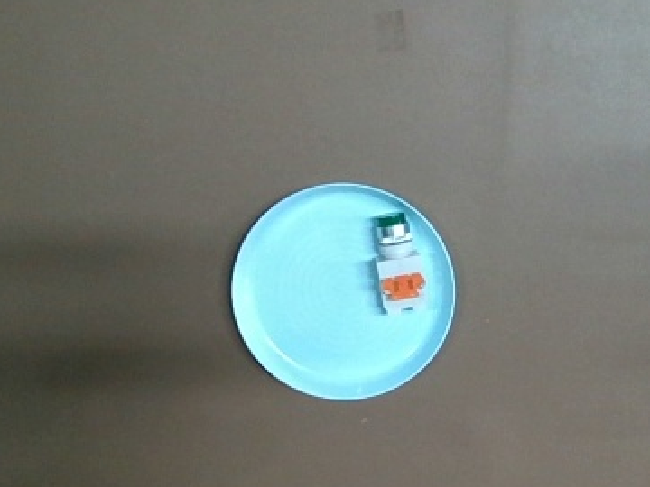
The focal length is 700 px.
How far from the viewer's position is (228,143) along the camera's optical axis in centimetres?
57.9

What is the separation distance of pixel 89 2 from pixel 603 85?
16.15 inches

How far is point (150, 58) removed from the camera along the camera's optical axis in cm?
57.3

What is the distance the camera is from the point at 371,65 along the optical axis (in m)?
0.562

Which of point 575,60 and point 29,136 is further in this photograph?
point 29,136

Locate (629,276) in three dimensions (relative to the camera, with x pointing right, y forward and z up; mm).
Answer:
(260, 575, -28)

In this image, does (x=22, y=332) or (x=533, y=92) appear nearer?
(x=533, y=92)

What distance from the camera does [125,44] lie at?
0.572 metres

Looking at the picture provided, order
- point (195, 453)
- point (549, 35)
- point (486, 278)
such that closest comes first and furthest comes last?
point (549, 35)
point (486, 278)
point (195, 453)

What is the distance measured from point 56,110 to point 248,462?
0.336 meters

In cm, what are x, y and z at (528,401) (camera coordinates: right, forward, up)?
(18.0, 59.8, -14.0)

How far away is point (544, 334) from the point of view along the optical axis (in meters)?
0.588

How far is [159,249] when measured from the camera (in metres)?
0.598

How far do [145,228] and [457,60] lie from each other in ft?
0.947

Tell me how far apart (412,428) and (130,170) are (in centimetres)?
32.4

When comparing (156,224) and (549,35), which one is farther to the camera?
(156,224)

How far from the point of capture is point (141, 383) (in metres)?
0.618

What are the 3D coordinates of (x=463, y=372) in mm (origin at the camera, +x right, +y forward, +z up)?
(121, 598, -113)

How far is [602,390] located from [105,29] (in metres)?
0.510

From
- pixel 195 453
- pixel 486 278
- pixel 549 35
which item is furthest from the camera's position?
pixel 195 453

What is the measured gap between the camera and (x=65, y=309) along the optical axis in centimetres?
61.1

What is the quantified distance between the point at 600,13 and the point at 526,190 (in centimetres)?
15.0

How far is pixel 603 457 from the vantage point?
603mm
